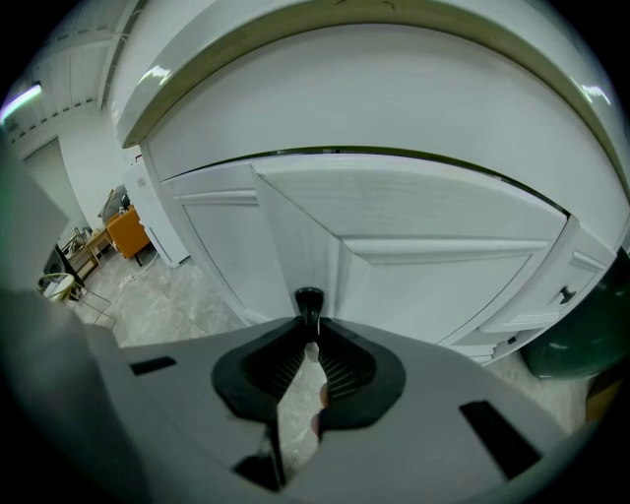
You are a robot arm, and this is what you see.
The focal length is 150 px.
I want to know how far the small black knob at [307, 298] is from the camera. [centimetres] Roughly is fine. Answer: about 10 centimetres
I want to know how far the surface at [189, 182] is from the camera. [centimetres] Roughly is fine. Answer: about 16 centimetres
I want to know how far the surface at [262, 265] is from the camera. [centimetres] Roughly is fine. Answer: about 23 centimetres
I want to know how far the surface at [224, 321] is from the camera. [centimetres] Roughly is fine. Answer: about 64 centimetres
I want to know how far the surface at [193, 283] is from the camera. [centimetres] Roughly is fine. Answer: about 83 centimetres
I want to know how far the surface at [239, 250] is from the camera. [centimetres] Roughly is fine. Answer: about 22 centimetres
